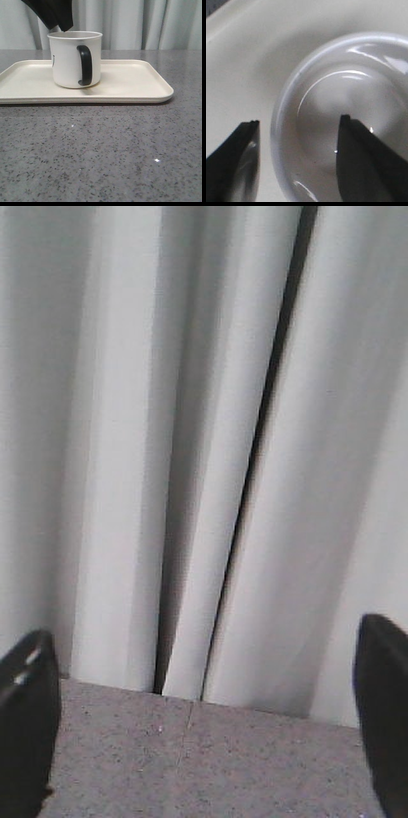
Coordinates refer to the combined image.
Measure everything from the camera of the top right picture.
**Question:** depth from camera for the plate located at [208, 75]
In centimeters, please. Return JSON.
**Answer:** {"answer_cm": 22.3}

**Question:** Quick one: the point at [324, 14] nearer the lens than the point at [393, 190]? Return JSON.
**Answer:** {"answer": false}

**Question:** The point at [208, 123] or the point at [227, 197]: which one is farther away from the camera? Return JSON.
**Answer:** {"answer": "point at [208, 123]"}

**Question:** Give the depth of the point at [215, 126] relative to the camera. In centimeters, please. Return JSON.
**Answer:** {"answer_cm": 22.4}

